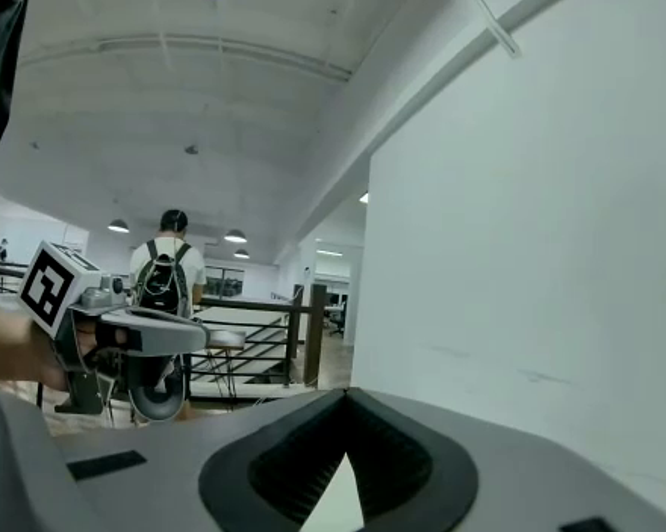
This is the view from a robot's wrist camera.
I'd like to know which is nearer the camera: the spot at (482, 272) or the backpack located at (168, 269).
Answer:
The spot at (482, 272) is in front.
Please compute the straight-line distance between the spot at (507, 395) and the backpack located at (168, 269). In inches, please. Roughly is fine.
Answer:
About 63 in apart.
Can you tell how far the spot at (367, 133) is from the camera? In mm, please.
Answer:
The camera is 1482 mm from the spot at (367, 133).
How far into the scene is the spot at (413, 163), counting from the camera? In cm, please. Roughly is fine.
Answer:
Maybe 102 cm.
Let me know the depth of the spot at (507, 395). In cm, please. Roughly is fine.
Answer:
The camera is 44 cm from the spot at (507, 395).
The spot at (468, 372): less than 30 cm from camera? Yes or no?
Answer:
no
